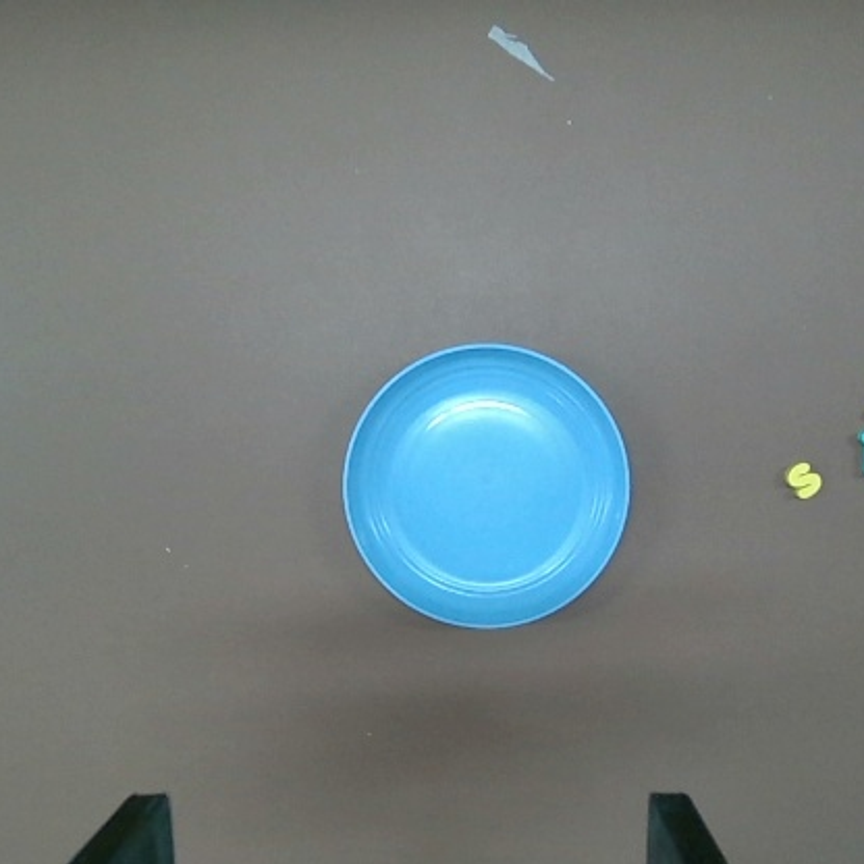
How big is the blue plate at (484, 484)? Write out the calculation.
True size ≈ 19.7 cm
Opposite edges: (343, 487), (630, 487)
Apparent size = 630 - 343 = 287 px
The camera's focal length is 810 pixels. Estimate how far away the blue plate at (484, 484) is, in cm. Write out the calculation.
Distance = focal length * true size / apparent size = 810 * 19.7 / 287 = 55.6 cm
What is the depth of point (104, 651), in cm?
59.7
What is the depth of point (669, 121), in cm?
54.5
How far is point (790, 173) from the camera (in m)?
0.55
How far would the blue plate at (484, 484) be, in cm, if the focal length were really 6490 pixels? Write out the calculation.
Distance = focal length * true size / apparent size = 6490 * 19.7 / 287 = 445.5 cm
